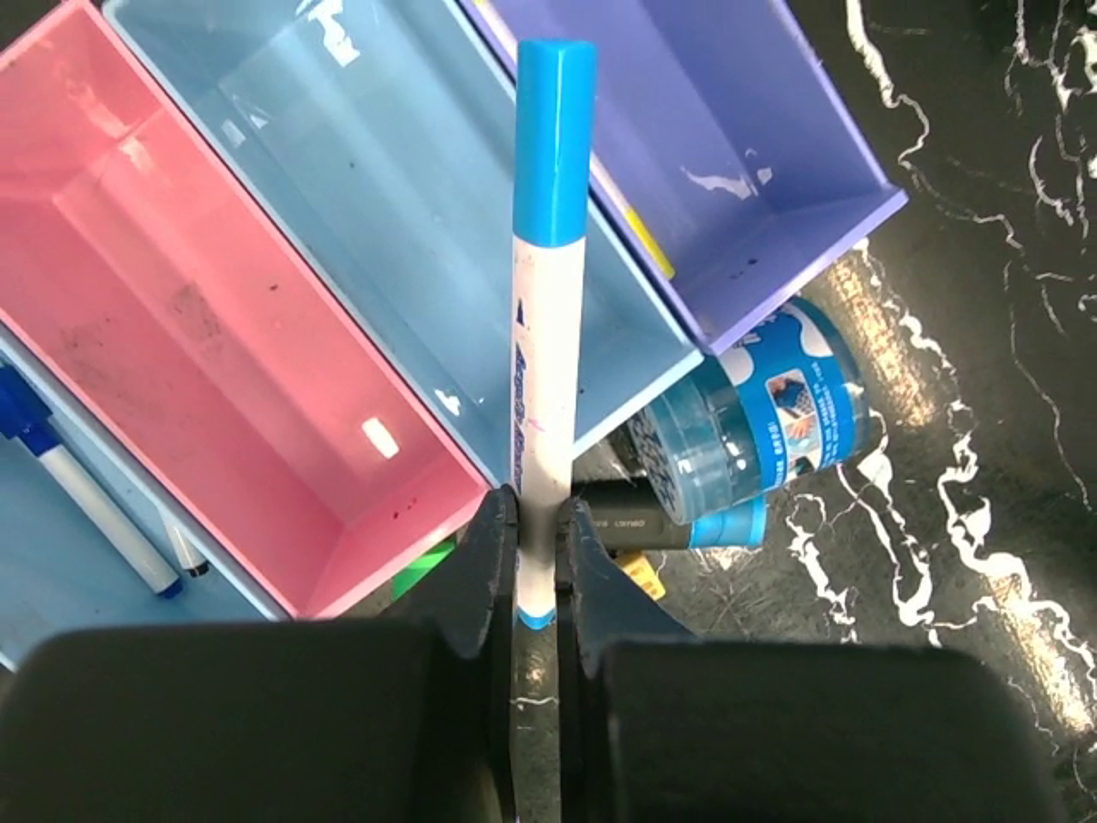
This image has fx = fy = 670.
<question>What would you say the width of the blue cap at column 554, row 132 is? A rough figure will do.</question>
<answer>12mm</answer>
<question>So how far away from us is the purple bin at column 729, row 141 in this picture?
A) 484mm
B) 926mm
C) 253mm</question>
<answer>C) 253mm</answer>
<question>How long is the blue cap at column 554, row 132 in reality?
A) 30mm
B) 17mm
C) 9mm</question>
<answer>A) 30mm</answer>
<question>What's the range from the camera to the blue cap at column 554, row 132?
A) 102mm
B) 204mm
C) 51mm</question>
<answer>A) 102mm</answer>
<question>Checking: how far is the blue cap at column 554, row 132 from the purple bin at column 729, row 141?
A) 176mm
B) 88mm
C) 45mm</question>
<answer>A) 176mm</answer>
